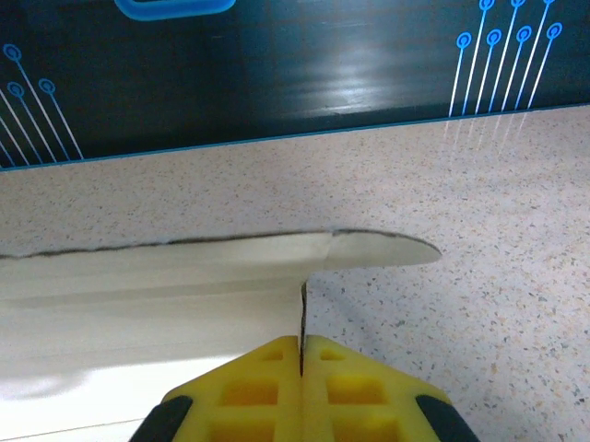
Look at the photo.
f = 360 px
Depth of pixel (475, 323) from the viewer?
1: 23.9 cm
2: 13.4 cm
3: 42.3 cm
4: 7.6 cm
1: 23.9 cm
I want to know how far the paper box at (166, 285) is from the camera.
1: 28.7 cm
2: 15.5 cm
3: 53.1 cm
1: 28.7 cm
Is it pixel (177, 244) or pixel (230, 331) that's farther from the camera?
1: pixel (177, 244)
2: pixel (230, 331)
1: pixel (177, 244)
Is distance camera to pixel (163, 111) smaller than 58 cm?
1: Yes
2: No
1: Yes
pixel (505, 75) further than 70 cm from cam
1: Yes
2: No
2: No
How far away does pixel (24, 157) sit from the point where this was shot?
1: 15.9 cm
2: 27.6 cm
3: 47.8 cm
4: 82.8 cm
3: 47.8 cm
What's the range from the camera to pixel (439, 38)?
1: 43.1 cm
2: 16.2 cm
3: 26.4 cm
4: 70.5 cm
1: 43.1 cm
